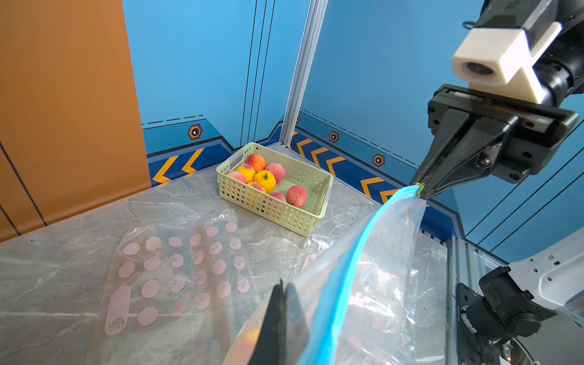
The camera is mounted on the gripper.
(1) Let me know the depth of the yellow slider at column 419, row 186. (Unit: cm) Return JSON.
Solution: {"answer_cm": 20.2}
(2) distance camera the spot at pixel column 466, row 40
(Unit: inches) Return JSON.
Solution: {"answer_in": 5.7}
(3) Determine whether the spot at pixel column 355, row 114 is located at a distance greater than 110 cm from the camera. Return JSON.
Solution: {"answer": false}
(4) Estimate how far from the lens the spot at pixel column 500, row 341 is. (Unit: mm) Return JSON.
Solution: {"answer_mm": 412}
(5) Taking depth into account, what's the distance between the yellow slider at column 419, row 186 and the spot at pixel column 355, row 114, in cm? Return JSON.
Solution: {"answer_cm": 63.2}
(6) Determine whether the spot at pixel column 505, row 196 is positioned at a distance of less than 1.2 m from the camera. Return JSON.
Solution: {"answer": true}
